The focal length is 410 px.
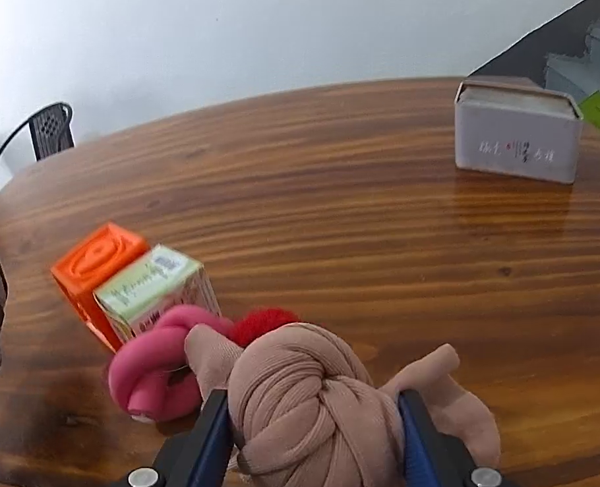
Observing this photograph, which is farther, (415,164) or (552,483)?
(415,164)

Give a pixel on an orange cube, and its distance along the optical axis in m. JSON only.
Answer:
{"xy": [101, 276], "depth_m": 0.205}

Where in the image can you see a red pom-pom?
[259, 323]

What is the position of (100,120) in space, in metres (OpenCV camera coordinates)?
(-1.090, -0.704, 1.971)

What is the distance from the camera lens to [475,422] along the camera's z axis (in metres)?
0.12

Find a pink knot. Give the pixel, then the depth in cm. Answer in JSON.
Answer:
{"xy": [153, 375], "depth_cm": 16.4}

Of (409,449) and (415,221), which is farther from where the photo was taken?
(415,221)

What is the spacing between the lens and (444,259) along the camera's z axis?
23.6cm

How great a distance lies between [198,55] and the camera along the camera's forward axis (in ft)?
5.60

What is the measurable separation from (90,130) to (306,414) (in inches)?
92.57

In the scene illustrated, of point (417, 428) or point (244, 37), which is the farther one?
point (244, 37)

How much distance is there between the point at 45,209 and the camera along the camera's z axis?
461mm

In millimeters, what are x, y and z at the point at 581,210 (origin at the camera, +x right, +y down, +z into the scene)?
(212, -32, 252)

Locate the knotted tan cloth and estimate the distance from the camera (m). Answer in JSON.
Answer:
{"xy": [315, 434], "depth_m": 0.098}

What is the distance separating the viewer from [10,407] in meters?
0.20

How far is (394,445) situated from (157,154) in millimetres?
486

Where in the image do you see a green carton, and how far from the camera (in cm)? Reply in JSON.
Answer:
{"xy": [160, 292], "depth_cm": 18.7}

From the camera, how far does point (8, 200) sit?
0.56m

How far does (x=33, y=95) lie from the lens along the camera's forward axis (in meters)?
1.90

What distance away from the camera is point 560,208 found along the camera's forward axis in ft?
0.85

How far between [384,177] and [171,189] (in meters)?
0.21

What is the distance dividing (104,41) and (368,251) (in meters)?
2.05
